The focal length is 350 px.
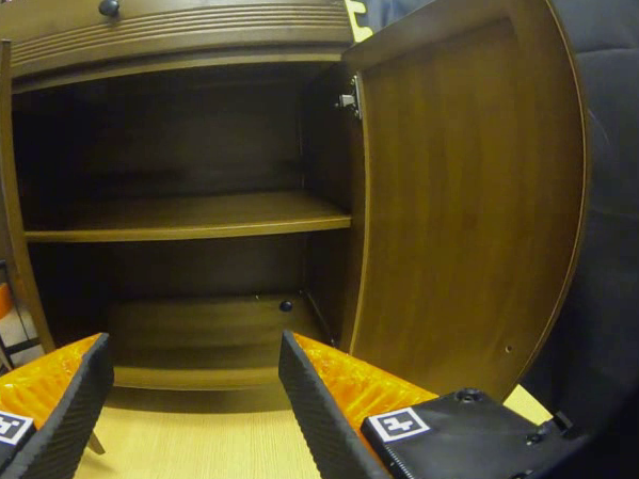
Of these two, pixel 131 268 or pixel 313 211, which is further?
pixel 131 268

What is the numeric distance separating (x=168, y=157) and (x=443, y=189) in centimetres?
58.4

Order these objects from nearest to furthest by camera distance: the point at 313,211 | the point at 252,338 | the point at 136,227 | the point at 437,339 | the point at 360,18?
1. the point at 437,339
2. the point at 136,227
3. the point at 313,211
4. the point at 252,338
5. the point at 360,18

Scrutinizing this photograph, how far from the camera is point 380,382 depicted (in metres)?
0.116

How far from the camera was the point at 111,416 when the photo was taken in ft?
1.416

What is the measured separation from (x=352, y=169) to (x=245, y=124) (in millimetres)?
371

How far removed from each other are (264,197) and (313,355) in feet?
1.603

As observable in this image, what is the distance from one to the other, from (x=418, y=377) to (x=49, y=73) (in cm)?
55.1

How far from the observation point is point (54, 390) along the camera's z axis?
0.080 m

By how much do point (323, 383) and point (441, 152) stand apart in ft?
0.684

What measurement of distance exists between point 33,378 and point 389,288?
1.070 ft

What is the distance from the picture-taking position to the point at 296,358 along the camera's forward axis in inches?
5.36

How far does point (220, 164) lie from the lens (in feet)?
2.238

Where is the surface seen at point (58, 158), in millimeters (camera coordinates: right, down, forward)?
(-543, -189, 545)

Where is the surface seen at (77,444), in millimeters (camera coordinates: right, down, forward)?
(-68, 84, 73)

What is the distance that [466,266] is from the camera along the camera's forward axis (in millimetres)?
238

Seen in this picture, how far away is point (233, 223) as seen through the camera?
1.363 ft

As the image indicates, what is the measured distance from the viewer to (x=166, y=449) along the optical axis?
0.396m

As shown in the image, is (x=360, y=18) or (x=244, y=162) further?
(x=360, y=18)

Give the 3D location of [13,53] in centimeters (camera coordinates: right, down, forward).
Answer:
(-34.9, -25.6, 22.4)

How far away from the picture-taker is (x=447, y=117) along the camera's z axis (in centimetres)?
23.1

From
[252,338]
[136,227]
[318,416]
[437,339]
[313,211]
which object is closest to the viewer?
[318,416]

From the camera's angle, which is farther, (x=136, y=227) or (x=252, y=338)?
(x=252, y=338)
